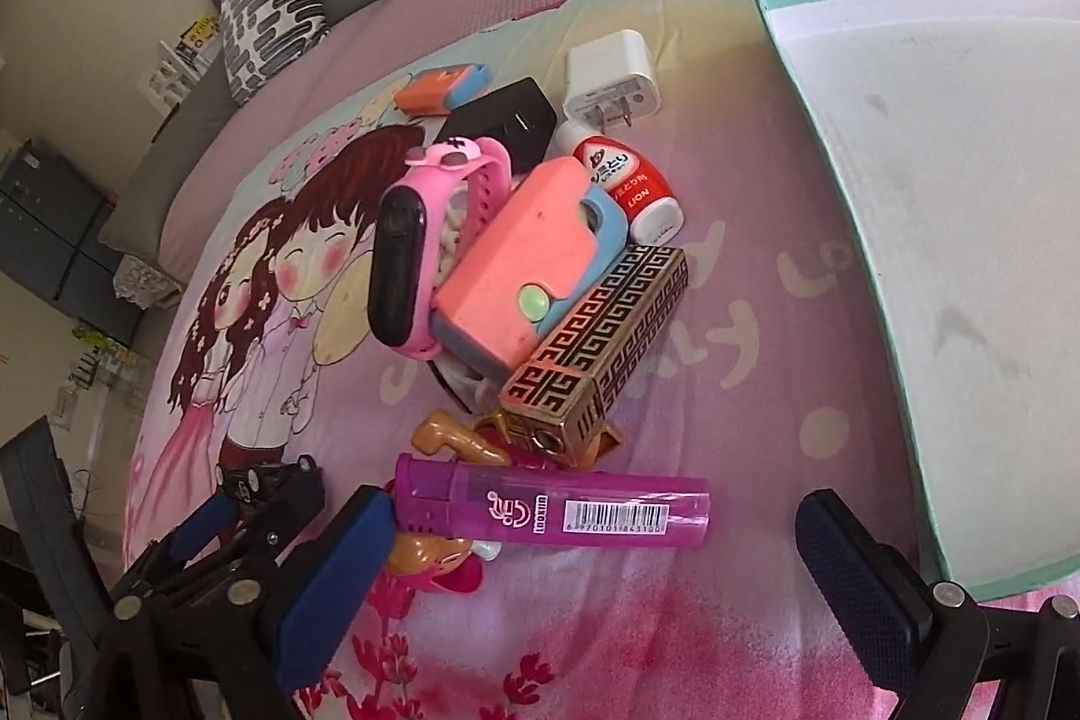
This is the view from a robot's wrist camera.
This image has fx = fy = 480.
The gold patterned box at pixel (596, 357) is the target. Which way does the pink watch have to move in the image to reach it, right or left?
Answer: right
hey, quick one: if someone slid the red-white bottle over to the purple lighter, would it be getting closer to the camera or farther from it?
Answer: closer
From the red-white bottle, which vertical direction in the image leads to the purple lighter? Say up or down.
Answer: down
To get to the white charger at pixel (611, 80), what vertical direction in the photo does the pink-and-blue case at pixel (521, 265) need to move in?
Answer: up
